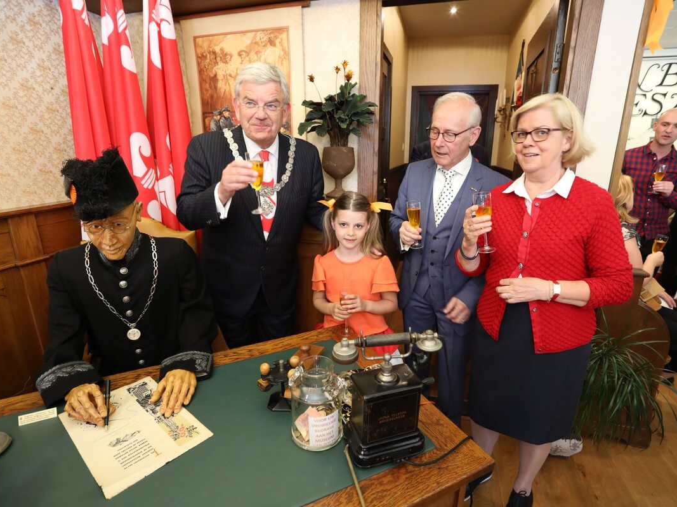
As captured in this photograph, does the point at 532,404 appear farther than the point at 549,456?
No

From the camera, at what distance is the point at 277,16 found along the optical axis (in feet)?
8.59

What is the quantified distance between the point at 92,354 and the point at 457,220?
5.61ft

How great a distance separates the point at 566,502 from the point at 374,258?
1.57 m

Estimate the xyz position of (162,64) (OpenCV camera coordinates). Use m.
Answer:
(-1.20, -1.29, 2.49)

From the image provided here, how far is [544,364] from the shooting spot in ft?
4.63

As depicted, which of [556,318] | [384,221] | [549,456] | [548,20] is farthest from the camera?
[384,221]

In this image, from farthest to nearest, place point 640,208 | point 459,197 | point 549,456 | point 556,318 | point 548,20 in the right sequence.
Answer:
point 640,208, point 548,20, point 549,456, point 459,197, point 556,318

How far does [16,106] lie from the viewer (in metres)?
2.28

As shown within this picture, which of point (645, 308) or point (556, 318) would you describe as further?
point (645, 308)

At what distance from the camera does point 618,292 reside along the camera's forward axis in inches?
49.3

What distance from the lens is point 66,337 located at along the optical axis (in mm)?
1358

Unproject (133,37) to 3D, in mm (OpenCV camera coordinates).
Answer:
(-1613, -1707, 2883)

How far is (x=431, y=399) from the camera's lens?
2517mm

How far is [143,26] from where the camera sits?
2793 millimetres

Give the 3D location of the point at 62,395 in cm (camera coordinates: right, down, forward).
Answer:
(-84, 43, 112)

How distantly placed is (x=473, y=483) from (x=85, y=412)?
5.75 ft

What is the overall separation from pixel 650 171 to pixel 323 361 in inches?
131

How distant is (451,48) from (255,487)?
789 centimetres

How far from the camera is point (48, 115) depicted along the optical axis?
2472 millimetres

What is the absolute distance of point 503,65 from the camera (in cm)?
683

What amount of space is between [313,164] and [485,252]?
108 centimetres
